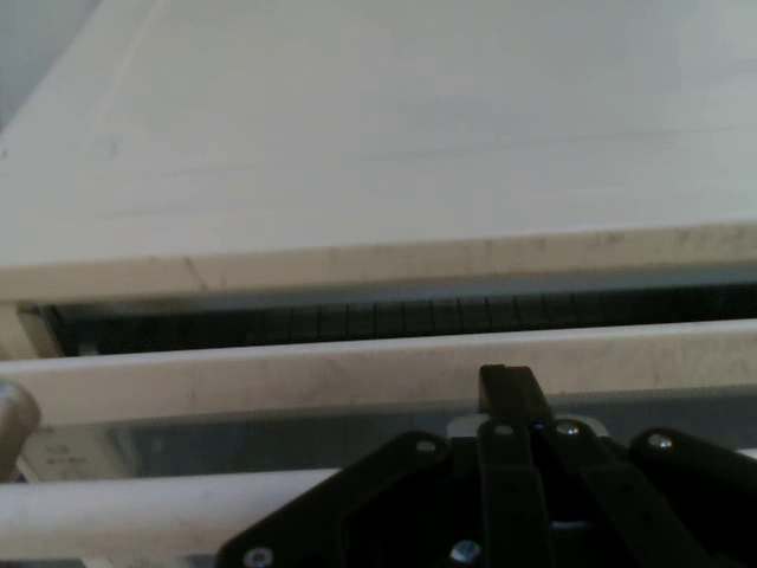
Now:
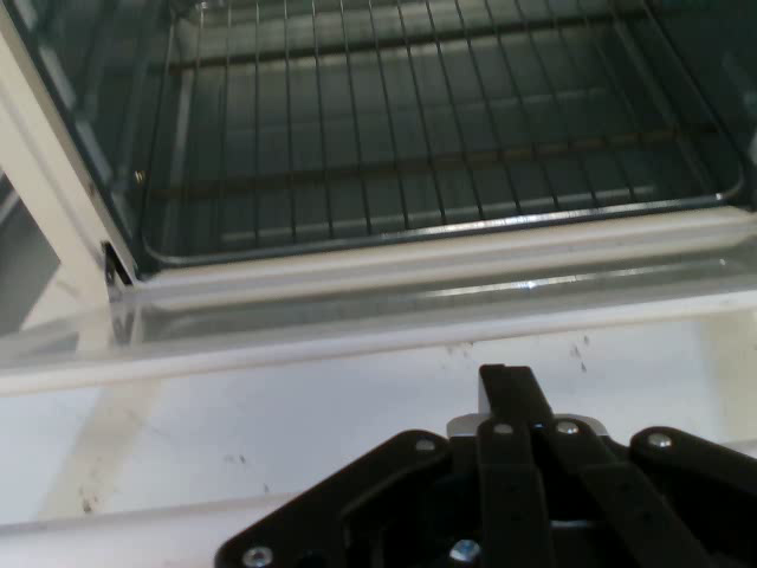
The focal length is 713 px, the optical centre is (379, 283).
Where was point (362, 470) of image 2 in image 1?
on the gripper
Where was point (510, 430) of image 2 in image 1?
on the gripper
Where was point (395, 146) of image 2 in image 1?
hidden
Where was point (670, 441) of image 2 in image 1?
on the gripper
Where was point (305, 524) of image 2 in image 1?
on the gripper
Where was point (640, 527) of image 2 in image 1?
on the gripper
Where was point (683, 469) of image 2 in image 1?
on the gripper
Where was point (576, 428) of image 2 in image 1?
on the gripper
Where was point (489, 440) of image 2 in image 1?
on the gripper
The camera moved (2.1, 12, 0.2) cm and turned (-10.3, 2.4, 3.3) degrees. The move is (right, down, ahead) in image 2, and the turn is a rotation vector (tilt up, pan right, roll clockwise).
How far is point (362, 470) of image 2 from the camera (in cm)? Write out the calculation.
Same point in image 1: it moves with the camera, so can't triangulate
Depth: about 12.6 cm
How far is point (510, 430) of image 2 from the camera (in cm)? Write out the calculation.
Same point in image 1: it moves with the camera, so can't triangulate
Depth: about 13.6 cm
